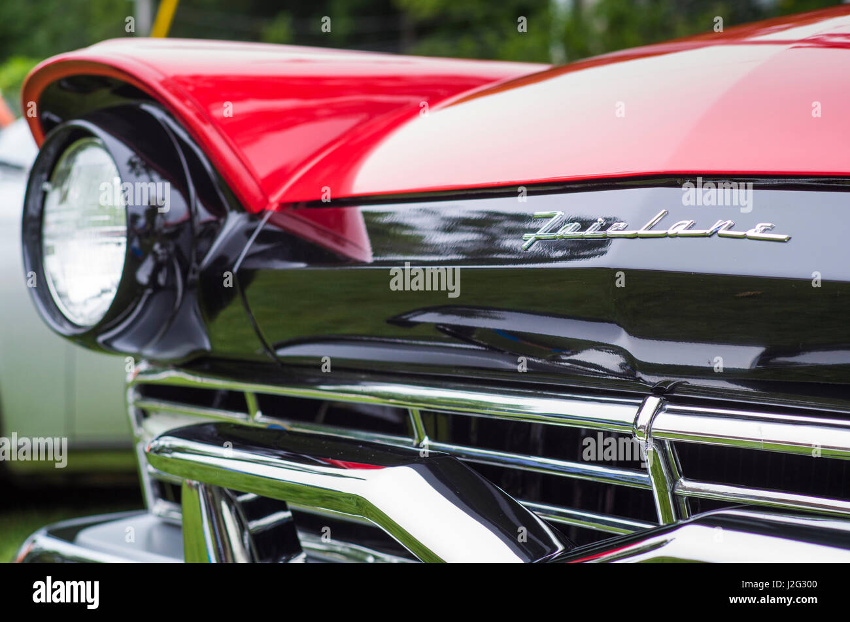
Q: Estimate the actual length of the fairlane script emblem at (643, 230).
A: Looks like 0.196 m.
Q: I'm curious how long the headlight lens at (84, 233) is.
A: close to 0.175 m
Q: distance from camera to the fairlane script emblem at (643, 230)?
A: 0.998 m, roughly.
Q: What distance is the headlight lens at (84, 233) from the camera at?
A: It's 1.289 m away.
